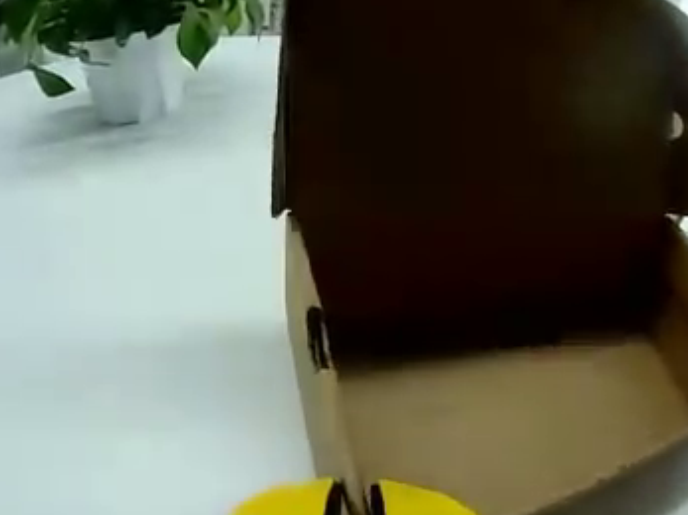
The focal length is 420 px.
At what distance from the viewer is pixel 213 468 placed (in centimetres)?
18.6

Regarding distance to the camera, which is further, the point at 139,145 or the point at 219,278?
the point at 139,145

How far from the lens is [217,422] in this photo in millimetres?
207

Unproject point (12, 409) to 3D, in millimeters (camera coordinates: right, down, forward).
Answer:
(-208, 88, 187)

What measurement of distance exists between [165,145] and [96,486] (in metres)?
0.38

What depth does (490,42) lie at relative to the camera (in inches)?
7.48

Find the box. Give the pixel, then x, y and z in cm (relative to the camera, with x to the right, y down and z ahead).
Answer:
[538, 407], at (11.6, 8.8, 21.8)

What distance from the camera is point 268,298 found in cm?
28.0

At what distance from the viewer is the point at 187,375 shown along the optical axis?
0.23m

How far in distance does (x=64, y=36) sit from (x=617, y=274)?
0.60 m

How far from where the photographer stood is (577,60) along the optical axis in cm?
19.8

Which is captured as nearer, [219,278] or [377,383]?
[377,383]

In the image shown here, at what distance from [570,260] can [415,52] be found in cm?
17.1

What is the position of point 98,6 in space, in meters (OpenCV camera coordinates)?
(-0.263, -0.273, 0.331)

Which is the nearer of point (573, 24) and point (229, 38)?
point (573, 24)

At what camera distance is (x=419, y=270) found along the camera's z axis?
0.777 ft

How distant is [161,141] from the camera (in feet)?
1.48

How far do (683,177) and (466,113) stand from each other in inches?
7.50
